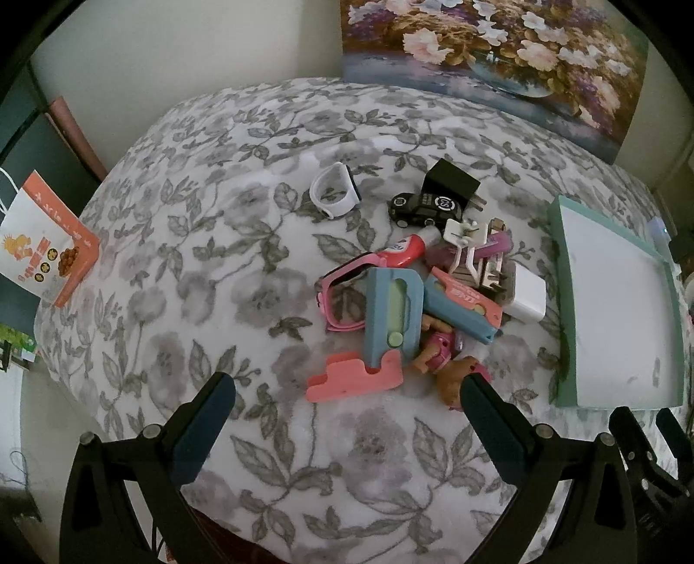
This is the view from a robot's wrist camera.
Q: Distance of the black adapter at (451, 185) from the lens? Reply in plain English.
A: The black adapter at (451, 185) appears at a camera distance of 23.0 centimetres.
Q: So is the blue case at (462, 310) further from the camera than 40 centimetres, would you say?
A: no
Q: What's the camera-distance offset of the black toy car at (425, 208) beyond the white charger block at (527, 295)? Reply in plain English.
A: With the white charger block at (527, 295) set to zero depth, the black toy car at (425, 208) sits at 4.4 centimetres.
Q: Less than 9.9 centimetres from the camera: is that where pixel (546, 233) is?
A: no
Q: Pixel (172, 196) — depth? Reply in plain English.
A: The camera sees pixel (172, 196) at a depth of 29.9 centimetres.
Q: Tell me the distance between the blue case at (462, 310) and the black adapter at (451, 185). Reply in plain English.
A: The vector from the blue case at (462, 310) to the black adapter at (451, 185) has a length of 13.1 centimetres.
Q: Please tell me the depth of pixel (330, 107) as seen from the camera. Reply in plain English.
A: Measured from the camera, pixel (330, 107) is 34.7 centimetres away.
